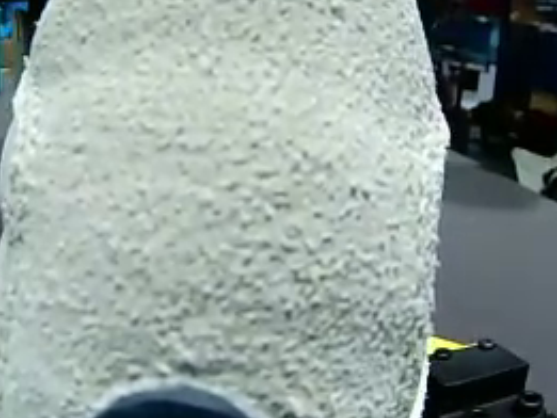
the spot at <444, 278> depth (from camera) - 22 centimetres
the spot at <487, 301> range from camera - 20 centimetres
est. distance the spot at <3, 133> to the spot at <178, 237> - 44 centimetres
